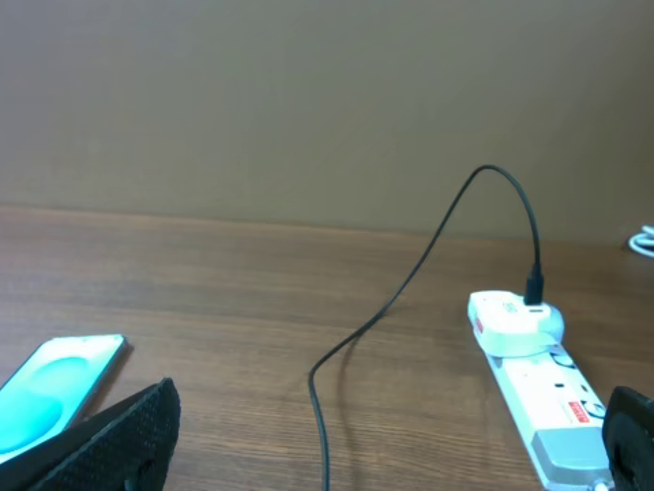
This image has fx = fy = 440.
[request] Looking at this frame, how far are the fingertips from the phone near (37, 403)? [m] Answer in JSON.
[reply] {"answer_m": 0.350}
